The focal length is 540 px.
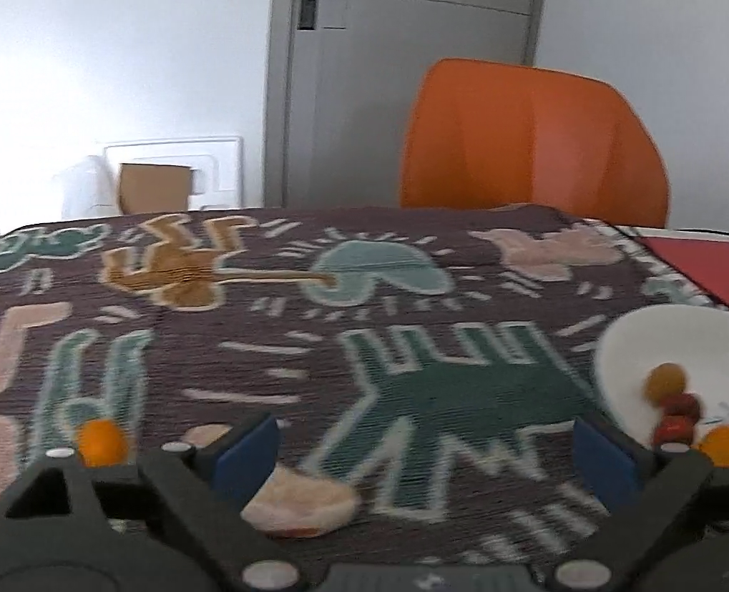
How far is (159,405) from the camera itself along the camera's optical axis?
0.274 meters

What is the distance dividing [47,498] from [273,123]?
1.664 m

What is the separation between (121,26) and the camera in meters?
1.382

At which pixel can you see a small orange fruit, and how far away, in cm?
(102, 440), 22.4 cm

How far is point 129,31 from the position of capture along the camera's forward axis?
1.394 meters

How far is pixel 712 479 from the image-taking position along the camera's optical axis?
0.078 metres

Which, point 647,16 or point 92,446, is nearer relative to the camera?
point 92,446

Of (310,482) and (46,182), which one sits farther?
(46,182)

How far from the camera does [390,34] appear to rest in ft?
5.086

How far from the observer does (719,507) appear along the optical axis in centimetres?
7.6

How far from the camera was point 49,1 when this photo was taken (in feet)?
4.196

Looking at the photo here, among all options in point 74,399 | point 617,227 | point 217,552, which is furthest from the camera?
point 617,227

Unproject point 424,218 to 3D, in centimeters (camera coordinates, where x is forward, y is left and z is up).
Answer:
(52.8, -6.0, 7.8)

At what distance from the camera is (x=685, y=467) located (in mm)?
80

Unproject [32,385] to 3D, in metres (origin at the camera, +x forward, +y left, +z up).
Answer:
(0.272, 0.201, -0.052)

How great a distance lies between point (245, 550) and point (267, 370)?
0.810 ft

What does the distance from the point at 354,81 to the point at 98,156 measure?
849 mm

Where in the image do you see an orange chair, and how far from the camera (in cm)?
[535,152], 82.5 cm

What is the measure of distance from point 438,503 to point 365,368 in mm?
104
